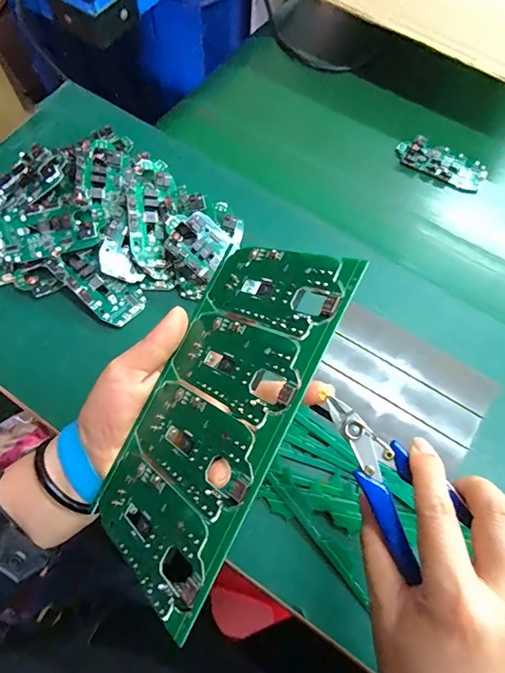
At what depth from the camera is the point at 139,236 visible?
373 millimetres

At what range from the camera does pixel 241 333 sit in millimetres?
236

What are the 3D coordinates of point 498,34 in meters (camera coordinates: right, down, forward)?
(0.257, -0.316, 0.436)

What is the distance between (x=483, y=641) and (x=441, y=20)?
0.547m

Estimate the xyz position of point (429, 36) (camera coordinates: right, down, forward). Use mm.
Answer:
(190, -321, 446)

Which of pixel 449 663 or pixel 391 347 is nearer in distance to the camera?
pixel 449 663

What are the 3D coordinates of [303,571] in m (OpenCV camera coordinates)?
(0.038, 0.175, 0.309)

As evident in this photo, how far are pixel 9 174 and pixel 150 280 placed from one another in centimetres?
17.1

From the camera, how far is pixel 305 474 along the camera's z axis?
0.329m

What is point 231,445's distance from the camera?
206 mm

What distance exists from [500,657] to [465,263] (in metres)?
0.338

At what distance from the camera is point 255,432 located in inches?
7.88

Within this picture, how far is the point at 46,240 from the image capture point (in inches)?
14.65

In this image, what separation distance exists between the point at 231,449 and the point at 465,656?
5.13 inches

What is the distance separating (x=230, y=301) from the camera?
25.4 cm

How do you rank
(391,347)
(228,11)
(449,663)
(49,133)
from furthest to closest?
1. (228,11)
2. (49,133)
3. (391,347)
4. (449,663)

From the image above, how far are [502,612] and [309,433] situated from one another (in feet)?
0.572

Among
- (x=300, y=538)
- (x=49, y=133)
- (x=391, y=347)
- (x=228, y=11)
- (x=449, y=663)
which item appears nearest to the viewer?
(x=449, y=663)

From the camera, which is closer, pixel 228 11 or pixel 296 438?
pixel 296 438

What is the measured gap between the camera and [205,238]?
0.374 metres

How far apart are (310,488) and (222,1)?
2.626 feet

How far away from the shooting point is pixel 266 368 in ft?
0.700

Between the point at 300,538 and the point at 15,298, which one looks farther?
the point at 15,298
